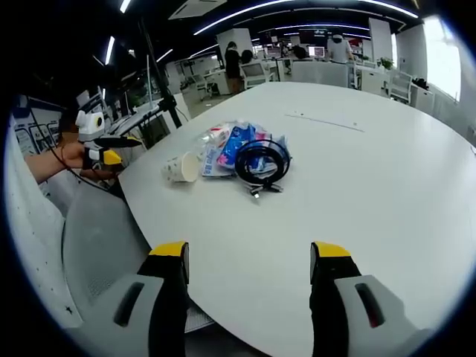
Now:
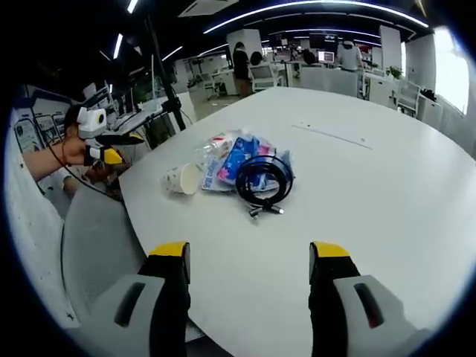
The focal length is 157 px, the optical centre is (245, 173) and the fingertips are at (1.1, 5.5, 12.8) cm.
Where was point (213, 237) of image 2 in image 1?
[216, 220]
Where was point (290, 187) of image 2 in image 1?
[287, 167]
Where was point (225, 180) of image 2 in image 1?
[225, 165]
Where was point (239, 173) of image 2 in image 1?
[237, 158]
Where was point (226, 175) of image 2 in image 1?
[225, 160]
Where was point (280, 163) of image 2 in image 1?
[276, 146]
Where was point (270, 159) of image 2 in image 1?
[267, 143]
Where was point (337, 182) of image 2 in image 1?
[332, 162]
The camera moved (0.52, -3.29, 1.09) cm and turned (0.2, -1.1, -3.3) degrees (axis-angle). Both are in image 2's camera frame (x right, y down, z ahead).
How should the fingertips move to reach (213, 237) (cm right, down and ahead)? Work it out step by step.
Match in image 1: (216, 220)
Lens distortion: too large to triangulate
Estimated depth: about 26.0 cm
Right of the camera: about -5.7 cm
Down from the camera: about 11.5 cm
From the fingertips = (right, down, depth) - fingertips = (-5.7, 11.5, 26.0) - (1.1, 5.5, 12.8) = (-6.8, 6.0, 13.2) cm
Between the fingers? no
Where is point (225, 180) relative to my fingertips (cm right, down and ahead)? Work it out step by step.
Match in image 1: (225, 165)
Lens distortion: small
With the camera's turn undone = (225, 165) rotated by (-0.2, 1.1, 3.3) degrees = (229, 165)
Disparity in y = 165 - 180 = -15 px
Pixels from centre = 165 - 173 = -8 px
Depth = (focal length * move down - pixels from centre * move ahead) / disparity = (157 * (-3.29) - (-8) * 1.09) / (-15) = (-516.53 - (-8.72)) / (-15) = -507.81 / (-15) = 33.9 cm
Right of the camera = (x - centre x) * depth / focal length = (225 - 245) * 33.9 / 157 = -4.3 cm
Down from the camera = (y - centre y) * depth / focal length = (180 - 173) * 33.9 / 157 = 1.5 cm
From the fingertips = (right, down, depth) - fingertips = (-4.3, 1.5, 33.9) - (1.1, 5.5, 12.8) = (-5.4, -4.0, 21.1) cm
Between the fingers? no
